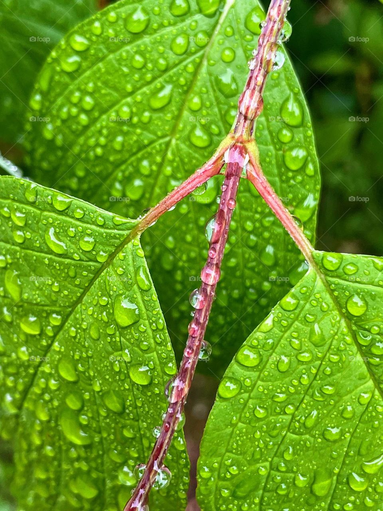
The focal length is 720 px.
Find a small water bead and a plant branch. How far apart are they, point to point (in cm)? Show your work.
Small water bead: at (292, 111), depth ≈ 9.6 cm
Plant branch: at (275, 202), depth ≈ 8.7 cm
Difference in the image plane ≈ 1.3 cm
Depth difference = 9.6 - 8.7 = 0.9 cm
Distance = √(difference in the image plane² + depth difference²) = √(1.3² + 0.9²) = 1.6 cm
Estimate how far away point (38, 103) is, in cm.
10.1
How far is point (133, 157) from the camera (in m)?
0.10
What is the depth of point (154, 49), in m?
0.10
